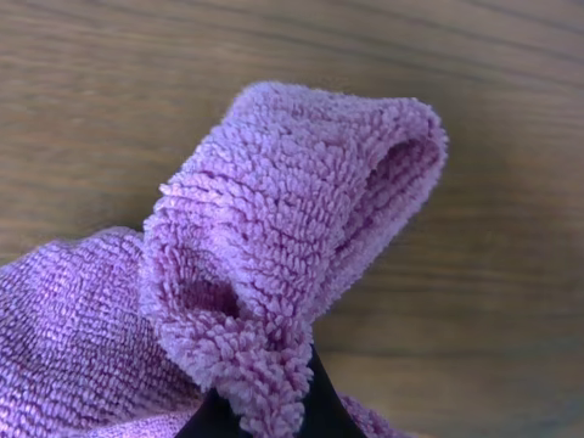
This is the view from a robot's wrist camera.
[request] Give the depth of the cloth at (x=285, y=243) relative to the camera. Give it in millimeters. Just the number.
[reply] 83
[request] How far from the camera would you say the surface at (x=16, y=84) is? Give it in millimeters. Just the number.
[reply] 173
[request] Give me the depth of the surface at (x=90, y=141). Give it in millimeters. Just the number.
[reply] 173
